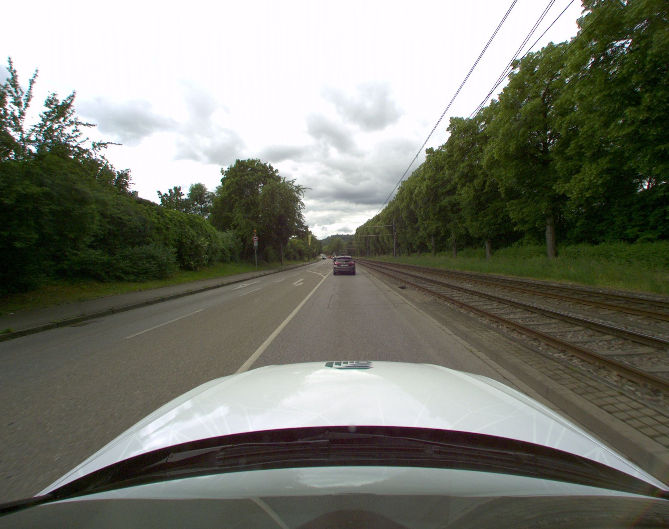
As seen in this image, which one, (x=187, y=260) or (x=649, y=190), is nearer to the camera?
(x=649, y=190)

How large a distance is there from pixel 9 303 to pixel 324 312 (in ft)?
34.3

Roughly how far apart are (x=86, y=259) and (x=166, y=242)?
19.9ft

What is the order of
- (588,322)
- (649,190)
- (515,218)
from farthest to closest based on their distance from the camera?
(515,218), (649,190), (588,322)

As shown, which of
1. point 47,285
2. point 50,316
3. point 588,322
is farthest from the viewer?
point 47,285

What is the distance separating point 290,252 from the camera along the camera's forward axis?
64974mm

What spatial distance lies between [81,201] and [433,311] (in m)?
11.2

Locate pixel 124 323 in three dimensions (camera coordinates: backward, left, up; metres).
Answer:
(-7.59, 5.39, -1.48)

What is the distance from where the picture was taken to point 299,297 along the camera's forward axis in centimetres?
1063

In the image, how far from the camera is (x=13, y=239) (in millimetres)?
8411

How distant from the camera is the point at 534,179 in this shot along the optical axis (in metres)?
17.7

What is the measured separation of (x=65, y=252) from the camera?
36.5 ft

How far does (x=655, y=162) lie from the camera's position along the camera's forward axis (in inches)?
417

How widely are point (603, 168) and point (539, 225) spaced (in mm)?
9748

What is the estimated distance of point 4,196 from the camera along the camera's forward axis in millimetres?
7784

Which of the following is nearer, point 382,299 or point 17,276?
point 382,299

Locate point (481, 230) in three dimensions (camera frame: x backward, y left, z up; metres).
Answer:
(-24.78, -13.14, 3.00)

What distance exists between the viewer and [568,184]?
47.7ft

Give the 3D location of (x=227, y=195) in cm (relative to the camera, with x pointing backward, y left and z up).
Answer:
(-3553, 1322, 855)

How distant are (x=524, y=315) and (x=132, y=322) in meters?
10.0

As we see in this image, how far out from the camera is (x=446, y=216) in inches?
1355

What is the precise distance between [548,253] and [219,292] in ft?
68.8

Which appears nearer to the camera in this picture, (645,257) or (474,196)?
(645,257)
